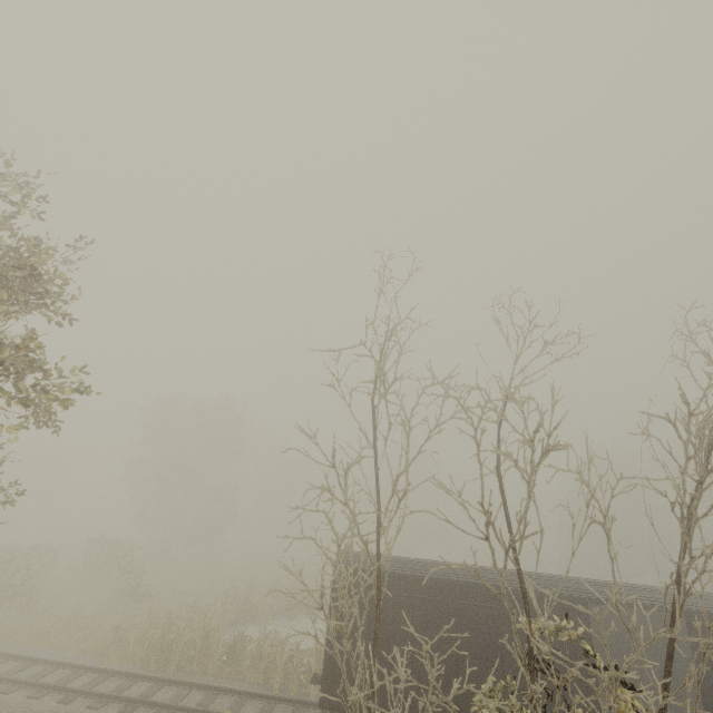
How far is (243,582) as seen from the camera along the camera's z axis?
100ft

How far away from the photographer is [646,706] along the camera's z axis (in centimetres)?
1232

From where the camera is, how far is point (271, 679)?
46.2 ft

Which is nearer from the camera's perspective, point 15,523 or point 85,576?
point 85,576

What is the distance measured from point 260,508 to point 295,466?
8324 mm

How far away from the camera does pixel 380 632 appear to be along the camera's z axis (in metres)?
11.0

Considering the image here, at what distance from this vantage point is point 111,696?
458 inches

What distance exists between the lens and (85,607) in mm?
20281

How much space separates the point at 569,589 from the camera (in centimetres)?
1129

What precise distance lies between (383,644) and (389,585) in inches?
61.3

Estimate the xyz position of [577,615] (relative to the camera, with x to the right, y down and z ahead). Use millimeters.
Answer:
(6727, 7879, 10844)

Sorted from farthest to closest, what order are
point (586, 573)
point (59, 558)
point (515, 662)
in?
point (586, 573), point (59, 558), point (515, 662)

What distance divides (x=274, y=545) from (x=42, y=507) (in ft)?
109

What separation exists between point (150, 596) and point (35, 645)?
26.9 feet

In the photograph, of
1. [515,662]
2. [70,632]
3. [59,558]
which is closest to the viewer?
[515,662]

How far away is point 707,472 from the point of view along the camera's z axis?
492 cm

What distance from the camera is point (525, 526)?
5.45m

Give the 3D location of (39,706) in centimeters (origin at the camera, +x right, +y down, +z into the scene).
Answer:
(-984, 1088, 1107)

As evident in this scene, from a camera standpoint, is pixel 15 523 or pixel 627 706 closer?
pixel 627 706

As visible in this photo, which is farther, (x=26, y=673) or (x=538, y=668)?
(x=26, y=673)
